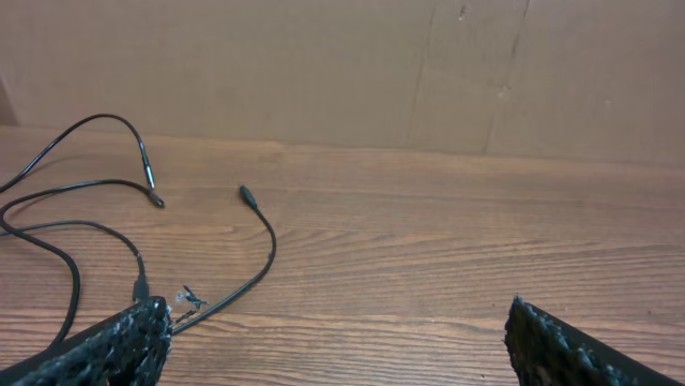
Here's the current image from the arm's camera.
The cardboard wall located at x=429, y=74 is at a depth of 0.574 m.
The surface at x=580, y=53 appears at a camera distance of 0.565 m.
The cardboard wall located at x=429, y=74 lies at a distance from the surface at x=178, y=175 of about 0.421 m.
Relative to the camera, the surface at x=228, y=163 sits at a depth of 0.531 m.
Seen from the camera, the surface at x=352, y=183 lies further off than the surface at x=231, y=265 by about 0.162 m.
